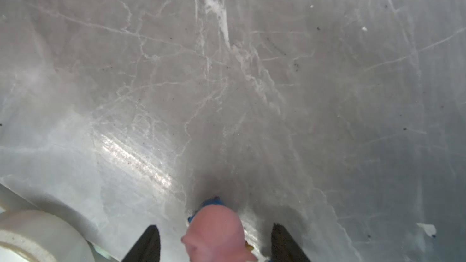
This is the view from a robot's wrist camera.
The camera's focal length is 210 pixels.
Laterally, the white tape roll lies away from the gripper tips by 0.100 metres to the left.
